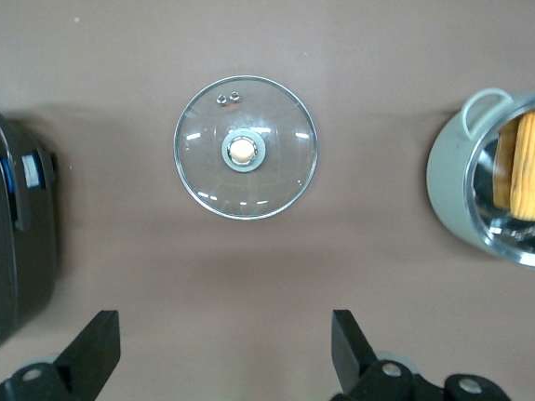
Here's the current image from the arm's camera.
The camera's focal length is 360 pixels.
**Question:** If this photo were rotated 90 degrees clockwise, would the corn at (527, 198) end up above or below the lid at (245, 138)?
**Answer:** Below.

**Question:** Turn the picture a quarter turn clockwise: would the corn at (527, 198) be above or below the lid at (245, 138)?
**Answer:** Below.

